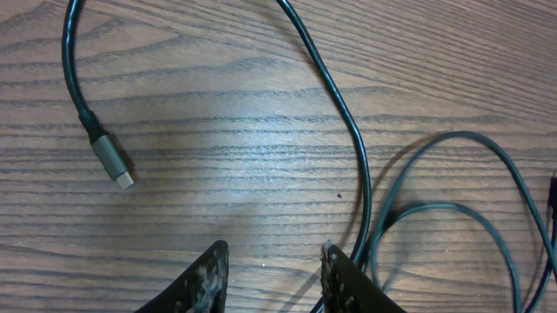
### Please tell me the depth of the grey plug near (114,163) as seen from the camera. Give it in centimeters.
13.9cm

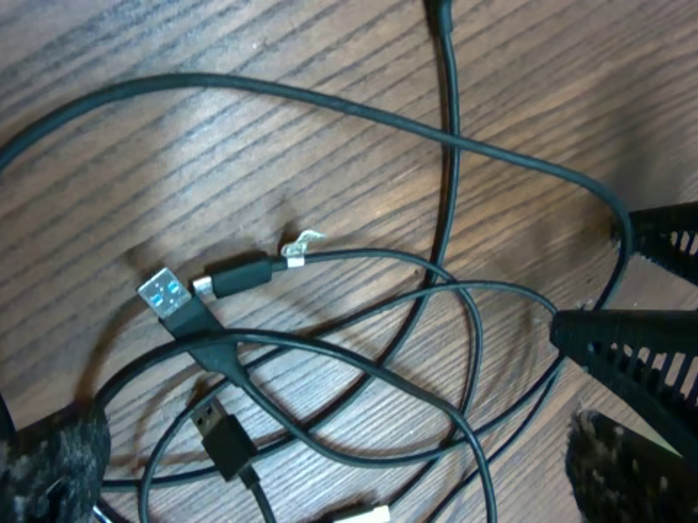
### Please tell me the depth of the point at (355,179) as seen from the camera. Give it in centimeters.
17.9cm

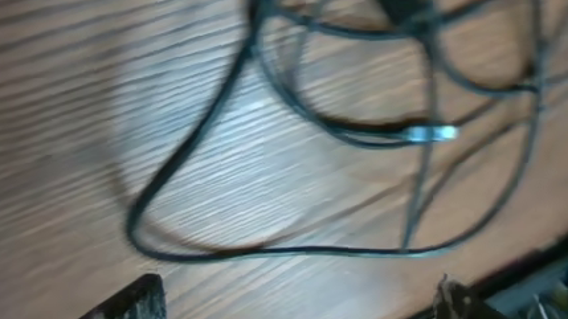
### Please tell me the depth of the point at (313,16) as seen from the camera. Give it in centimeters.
16.3cm

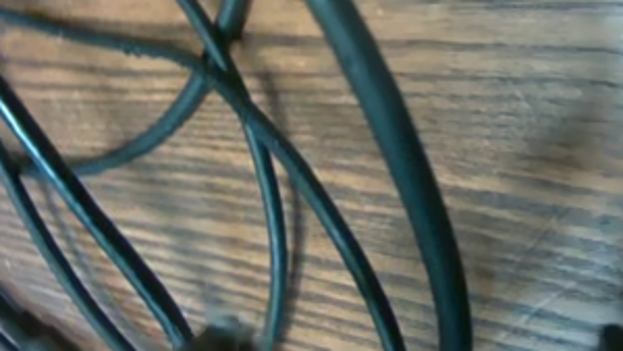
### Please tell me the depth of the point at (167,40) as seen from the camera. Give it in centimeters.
14.9cm

